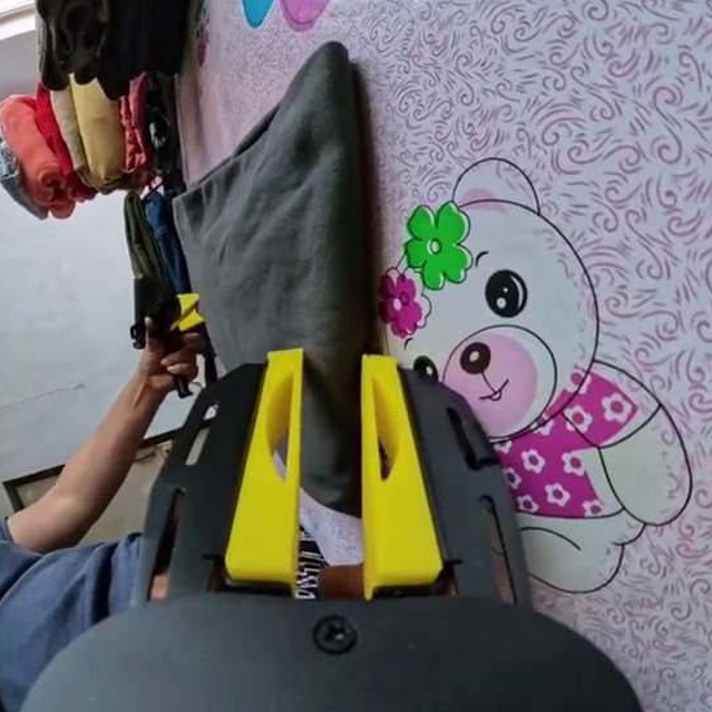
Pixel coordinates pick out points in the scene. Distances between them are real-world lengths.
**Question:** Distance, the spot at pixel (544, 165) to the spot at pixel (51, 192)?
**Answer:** Approximately 109.9 cm.

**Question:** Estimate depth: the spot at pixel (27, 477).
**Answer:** Approximately 160.3 cm.

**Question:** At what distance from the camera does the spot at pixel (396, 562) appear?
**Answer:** Approximately 6.1 cm.

